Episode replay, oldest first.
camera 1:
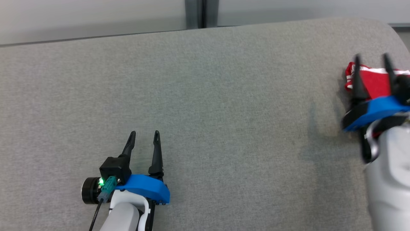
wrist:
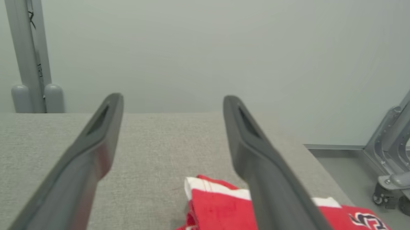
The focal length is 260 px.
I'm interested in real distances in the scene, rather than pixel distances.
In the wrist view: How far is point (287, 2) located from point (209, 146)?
42.5 cm.
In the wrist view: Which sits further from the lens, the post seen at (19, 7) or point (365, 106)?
Point (365, 106).
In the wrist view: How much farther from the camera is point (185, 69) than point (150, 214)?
38.8 cm.
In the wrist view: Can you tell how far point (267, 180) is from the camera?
7.6 cm.
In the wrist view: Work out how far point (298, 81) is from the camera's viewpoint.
71.6 cm.
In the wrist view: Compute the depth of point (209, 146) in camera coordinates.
32.5 cm.
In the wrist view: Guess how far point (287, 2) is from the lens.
57.5 cm.
